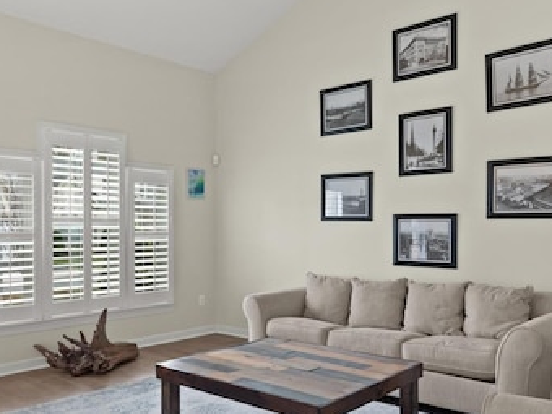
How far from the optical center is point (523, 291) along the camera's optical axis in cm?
422

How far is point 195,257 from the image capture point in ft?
20.6

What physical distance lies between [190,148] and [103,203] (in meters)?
1.36

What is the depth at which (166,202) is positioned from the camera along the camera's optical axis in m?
5.92

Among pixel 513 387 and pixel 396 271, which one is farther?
pixel 396 271

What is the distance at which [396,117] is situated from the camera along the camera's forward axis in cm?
513

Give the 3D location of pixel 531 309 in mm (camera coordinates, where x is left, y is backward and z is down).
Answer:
(-1795, -4214, 735)

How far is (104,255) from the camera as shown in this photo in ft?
17.3

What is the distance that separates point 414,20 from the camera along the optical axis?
5.02m

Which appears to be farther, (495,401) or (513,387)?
(513,387)

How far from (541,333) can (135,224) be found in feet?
12.2

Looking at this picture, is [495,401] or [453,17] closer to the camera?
[495,401]

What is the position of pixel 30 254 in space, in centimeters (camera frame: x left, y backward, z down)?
(219, -462, 42)

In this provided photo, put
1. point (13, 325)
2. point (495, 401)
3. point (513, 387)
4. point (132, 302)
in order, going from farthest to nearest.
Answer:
point (132, 302) → point (13, 325) → point (513, 387) → point (495, 401)

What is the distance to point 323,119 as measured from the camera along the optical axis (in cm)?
559

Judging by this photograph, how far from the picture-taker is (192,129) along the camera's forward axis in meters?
6.24

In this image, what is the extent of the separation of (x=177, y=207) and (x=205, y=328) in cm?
149

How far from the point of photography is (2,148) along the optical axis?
175 inches

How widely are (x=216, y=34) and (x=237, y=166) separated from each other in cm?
146

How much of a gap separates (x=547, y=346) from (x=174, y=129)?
4.06 metres

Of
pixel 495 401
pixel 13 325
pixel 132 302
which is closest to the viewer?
pixel 495 401

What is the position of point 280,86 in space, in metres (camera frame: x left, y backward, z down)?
(-0.02, -5.94, -1.28)

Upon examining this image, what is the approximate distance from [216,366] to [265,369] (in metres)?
0.29
